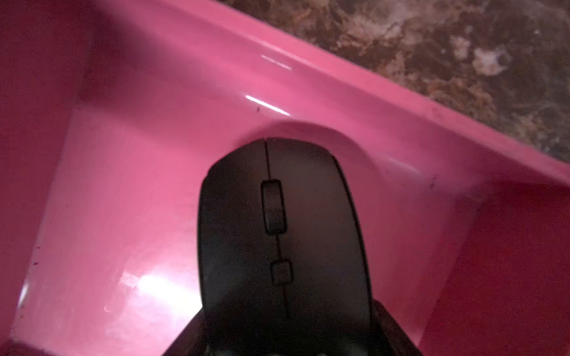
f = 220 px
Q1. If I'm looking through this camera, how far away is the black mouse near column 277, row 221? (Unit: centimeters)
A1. 7.2 cm or so.

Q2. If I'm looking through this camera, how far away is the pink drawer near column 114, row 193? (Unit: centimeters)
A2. 9.8 cm or so.

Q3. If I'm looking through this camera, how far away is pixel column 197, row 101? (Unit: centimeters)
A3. 9.7 cm or so.

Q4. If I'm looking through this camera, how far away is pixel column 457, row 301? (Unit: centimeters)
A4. 9.4 cm or so.

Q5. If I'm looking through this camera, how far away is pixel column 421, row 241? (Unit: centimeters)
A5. 10.1 cm or so.

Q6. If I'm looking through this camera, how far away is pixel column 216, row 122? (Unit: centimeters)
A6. 9.7 cm or so.

